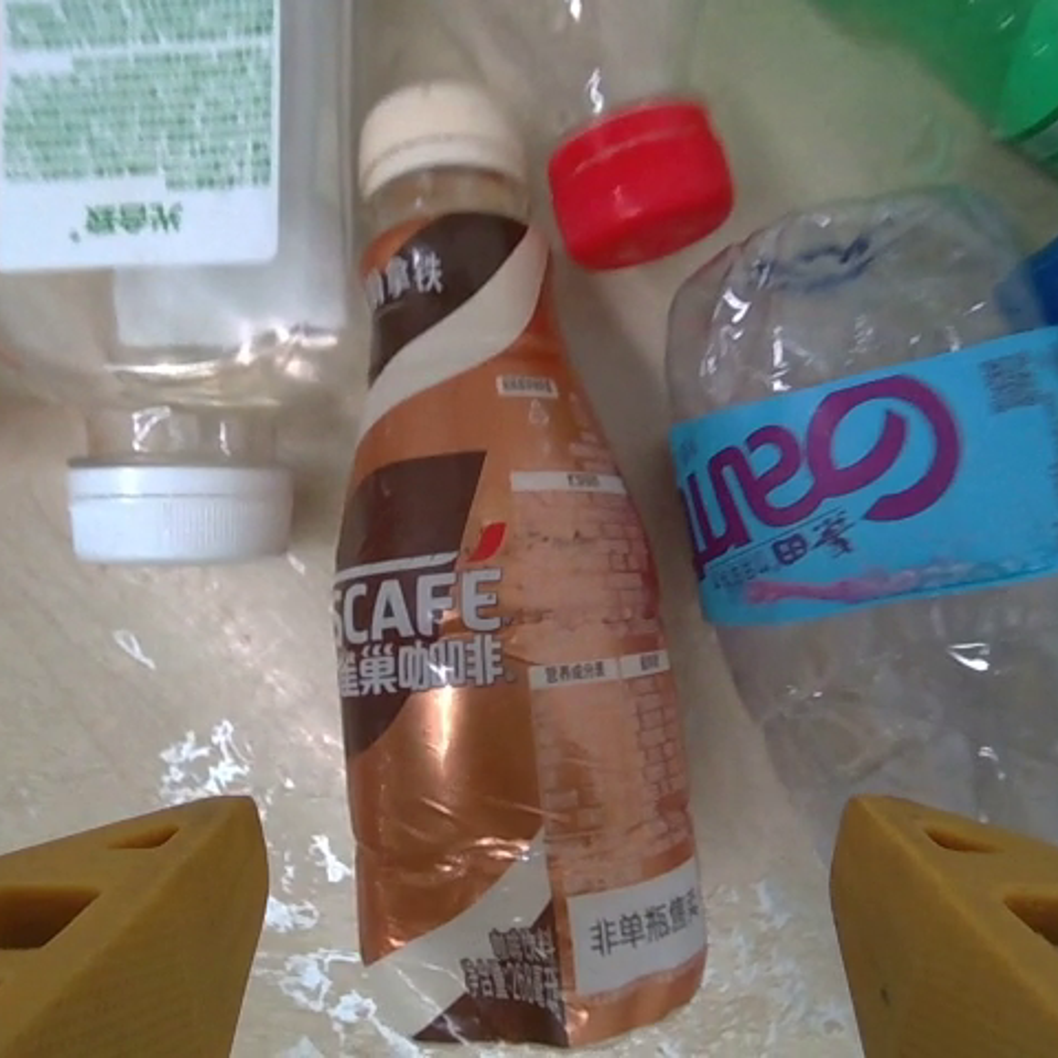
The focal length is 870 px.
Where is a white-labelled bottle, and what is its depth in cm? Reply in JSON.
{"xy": [153, 177], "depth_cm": 15.0}
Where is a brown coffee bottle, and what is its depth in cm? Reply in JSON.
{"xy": [505, 728], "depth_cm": 12.9}
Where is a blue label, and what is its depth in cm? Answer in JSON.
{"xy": [880, 508], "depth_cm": 13.4}
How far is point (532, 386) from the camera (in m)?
0.148
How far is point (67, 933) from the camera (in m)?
0.064
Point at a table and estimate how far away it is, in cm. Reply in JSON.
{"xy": [20, 662], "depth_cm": 19.5}
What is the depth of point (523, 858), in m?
0.127
